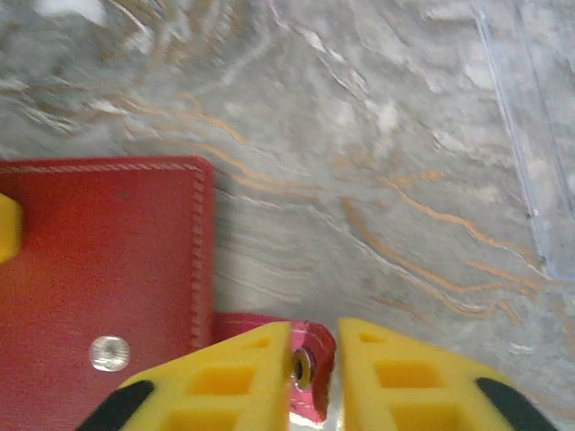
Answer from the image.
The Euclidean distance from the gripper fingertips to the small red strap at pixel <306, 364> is 0.7 centimetres.
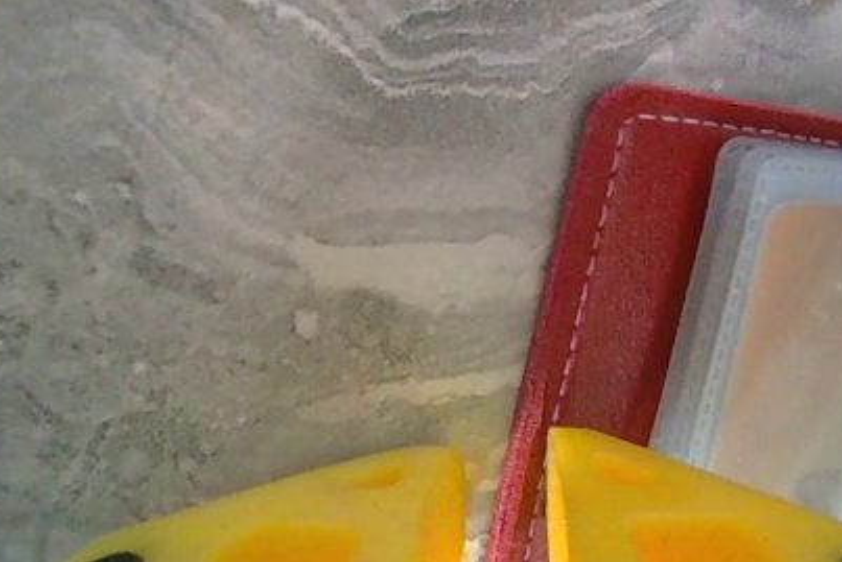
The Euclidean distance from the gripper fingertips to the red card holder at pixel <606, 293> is 2.4 centimetres.
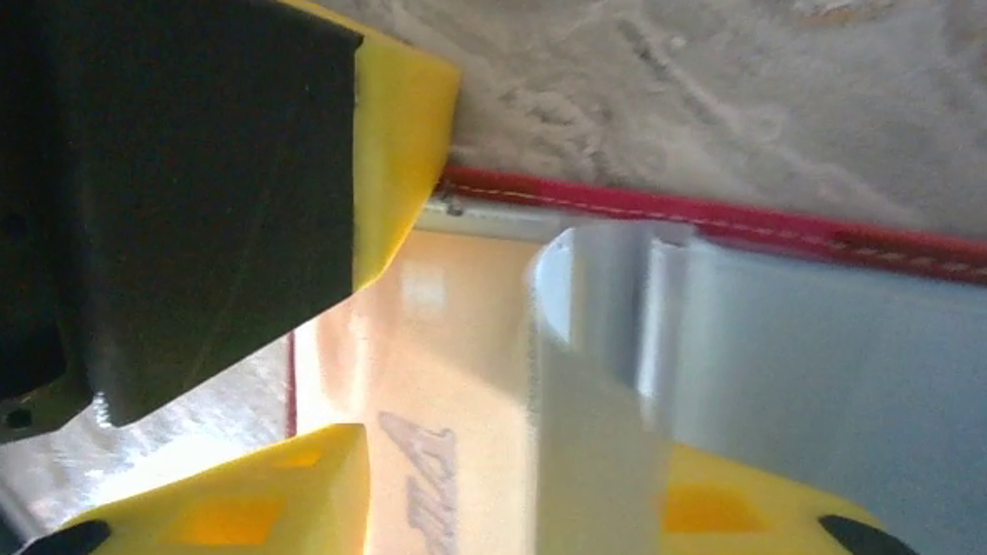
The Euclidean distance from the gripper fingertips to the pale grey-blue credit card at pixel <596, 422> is 2.0 centimetres.
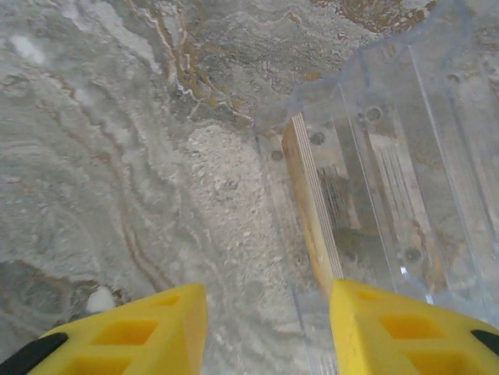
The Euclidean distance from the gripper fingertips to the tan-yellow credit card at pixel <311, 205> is 9.6 centimetres.
